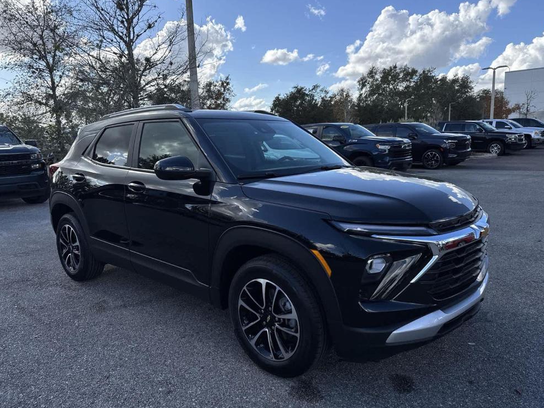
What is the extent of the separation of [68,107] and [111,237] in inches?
589

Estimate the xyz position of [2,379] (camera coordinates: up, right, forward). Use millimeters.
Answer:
(-1180, -1813, 2747)

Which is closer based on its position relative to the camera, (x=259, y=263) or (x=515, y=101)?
(x=259, y=263)

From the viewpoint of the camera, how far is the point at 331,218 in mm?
2295

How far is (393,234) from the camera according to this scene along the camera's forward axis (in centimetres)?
221

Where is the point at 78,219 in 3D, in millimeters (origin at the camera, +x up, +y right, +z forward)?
(-165, -2059, 4354)

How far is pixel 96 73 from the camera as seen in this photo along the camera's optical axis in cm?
1367

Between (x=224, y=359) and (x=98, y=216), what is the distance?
199cm

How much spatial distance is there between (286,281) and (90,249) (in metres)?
2.66

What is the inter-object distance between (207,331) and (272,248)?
1.28m

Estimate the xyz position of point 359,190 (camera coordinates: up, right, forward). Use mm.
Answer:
(88, 563, 2612)

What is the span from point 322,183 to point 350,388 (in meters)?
1.33

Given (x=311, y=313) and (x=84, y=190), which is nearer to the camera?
(x=311, y=313)

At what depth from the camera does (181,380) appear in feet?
8.82

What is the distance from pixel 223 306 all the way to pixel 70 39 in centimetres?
1433

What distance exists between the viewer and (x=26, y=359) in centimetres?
299

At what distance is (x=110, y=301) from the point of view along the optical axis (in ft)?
13.2

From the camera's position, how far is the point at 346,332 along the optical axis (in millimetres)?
2278

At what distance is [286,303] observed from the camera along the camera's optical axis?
2544mm

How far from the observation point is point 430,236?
7.35 feet

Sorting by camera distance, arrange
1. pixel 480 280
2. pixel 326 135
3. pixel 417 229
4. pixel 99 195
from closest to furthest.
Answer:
1. pixel 417 229
2. pixel 480 280
3. pixel 99 195
4. pixel 326 135

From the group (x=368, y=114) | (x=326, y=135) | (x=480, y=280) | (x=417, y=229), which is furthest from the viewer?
(x=368, y=114)

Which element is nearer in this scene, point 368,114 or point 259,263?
point 259,263
